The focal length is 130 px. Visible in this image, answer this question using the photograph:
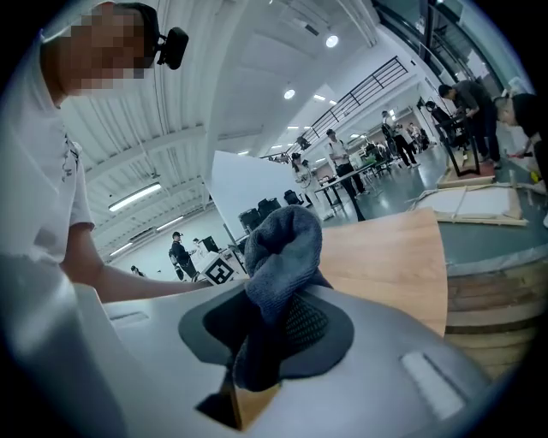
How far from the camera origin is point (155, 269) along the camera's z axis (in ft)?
12.658

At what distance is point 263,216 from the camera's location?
12.065 feet

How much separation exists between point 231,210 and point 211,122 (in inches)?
93.80

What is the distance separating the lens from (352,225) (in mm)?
768

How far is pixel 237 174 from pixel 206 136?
7.538 ft

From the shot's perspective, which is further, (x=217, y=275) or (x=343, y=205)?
(x=343, y=205)

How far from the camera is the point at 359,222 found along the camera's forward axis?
2.435ft

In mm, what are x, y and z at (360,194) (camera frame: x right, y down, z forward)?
(2279, -543, 2933)

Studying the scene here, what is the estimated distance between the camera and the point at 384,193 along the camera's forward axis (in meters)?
2.211

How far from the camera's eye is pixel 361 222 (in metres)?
0.723

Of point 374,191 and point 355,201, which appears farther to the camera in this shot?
point 374,191

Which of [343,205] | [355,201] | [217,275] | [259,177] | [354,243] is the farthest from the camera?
[259,177]

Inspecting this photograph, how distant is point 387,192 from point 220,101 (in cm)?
337.0

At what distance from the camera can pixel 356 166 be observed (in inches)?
54.21

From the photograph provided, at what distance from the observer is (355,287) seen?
0.347 m

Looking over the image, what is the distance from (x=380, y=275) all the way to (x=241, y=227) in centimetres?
360.1

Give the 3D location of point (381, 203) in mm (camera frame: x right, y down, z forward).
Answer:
(1982, -226, 1918)

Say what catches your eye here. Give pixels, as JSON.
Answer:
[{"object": "cloth", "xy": [282, 244]}]
